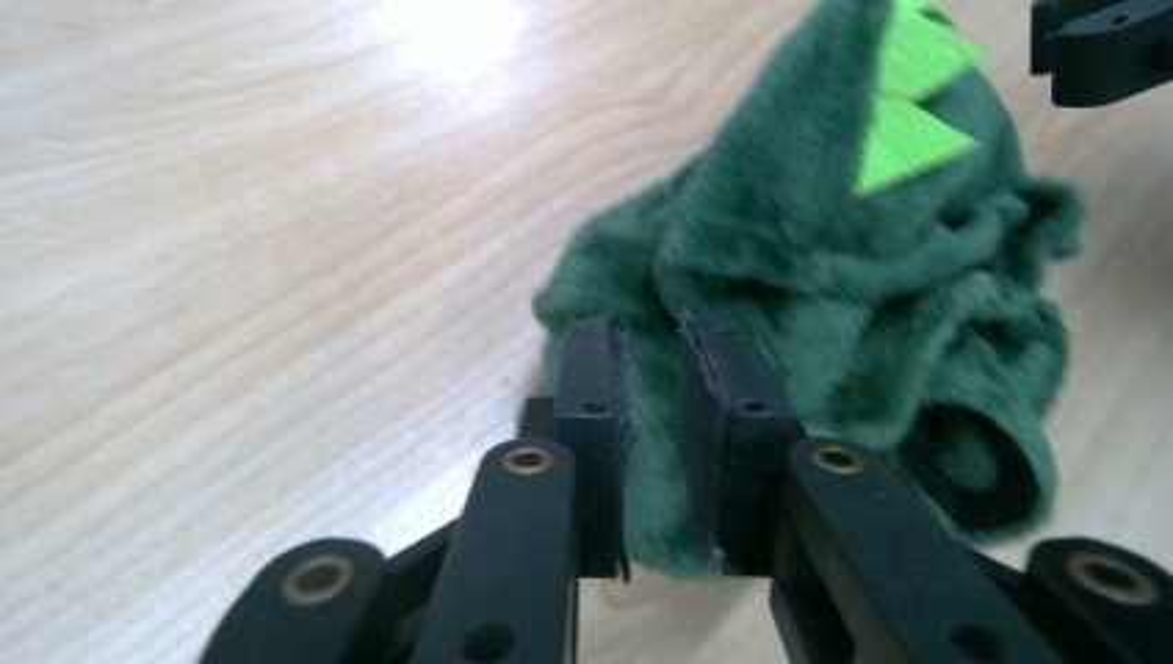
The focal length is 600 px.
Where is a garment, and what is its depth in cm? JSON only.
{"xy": [834, 278], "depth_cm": 13.8}
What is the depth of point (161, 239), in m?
0.193
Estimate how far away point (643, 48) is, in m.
0.261
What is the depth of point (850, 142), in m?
0.130
